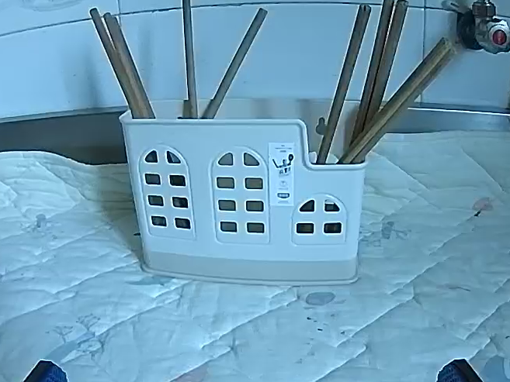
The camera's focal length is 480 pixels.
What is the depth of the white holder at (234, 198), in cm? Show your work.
Real size: about 18.5 cm
Edges: (133, 191), (362, 191)
Apparent size = 362 - 133 = 229 px
Distance from the camera = focal length * real size / apparent size = 480 * 18.5 / 229 = 38.8 cm
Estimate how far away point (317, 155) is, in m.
0.35
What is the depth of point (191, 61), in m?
0.46
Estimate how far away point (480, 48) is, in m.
0.44
